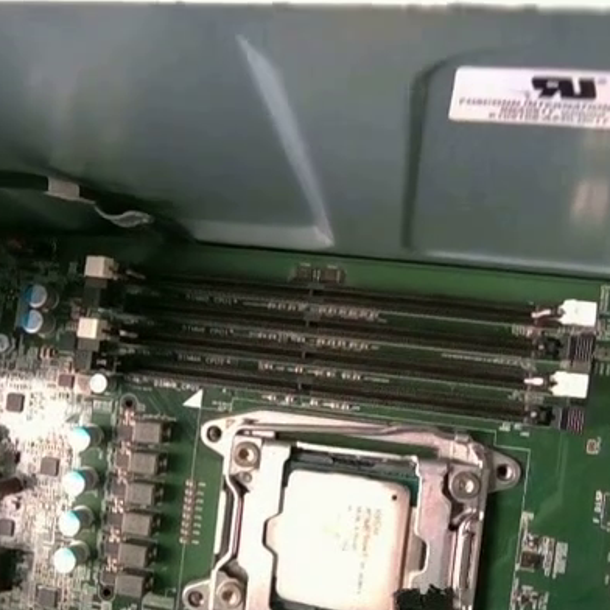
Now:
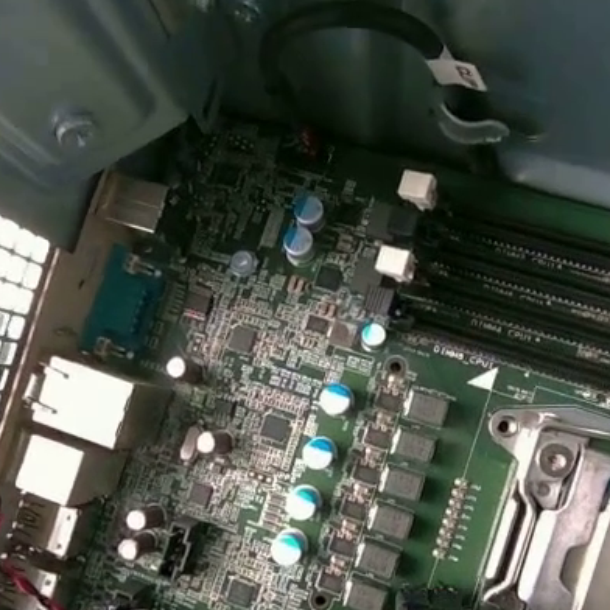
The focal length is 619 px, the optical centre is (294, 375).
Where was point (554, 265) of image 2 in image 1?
[231, 301]
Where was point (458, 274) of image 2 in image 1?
[162, 321]
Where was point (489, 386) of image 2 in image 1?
[199, 405]
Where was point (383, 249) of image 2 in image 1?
[81, 321]
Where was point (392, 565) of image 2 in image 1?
[143, 556]
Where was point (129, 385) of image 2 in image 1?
out of view
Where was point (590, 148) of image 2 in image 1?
[215, 215]
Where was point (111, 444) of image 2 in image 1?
out of view
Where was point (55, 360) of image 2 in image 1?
out of view
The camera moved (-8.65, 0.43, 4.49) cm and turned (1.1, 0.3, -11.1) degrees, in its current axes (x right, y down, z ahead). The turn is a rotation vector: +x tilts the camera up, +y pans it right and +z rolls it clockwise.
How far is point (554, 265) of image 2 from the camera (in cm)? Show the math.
Same point in image 1: (231, 301)
Lens distortion: small
With the camera's turn undone = (231, 301) rotated by (-1.1, -0.3, 11.1) degrees = (242, 302)
Disparity in x = 242 - 554 = -312 px
Pixels from centre = 242 - 294 = -52 px
Depth = (focal length * move right - pixels from centre * move ahead) / disparity = (619 * (-8.65) - (-52) * 4.49) / (-312) = (-5354.35 - (-233.48)) / (-312) = -5120.87 / (-312) = 16.4 cm
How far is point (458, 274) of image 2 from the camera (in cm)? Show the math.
Same point in image 1: (162, 321)
Lens distortion: small
With the camera's turn undone = (162, 321) rotated by (-1.1, -0.3, 11.1) degrees = (171, 308)
Disparity in x = 171 - 458 = -287 px
Pixels from centre = 171 - 294 = -123 px
Depth = (focal length * move right - pixels from centre * move ahead) / disparity = (619 * (-8.65) - (-123) * 4.49) / (-287) = (-5354.35 - (-552.27)) / (-287) = -4802.08 / (-287) = 16.7 cm
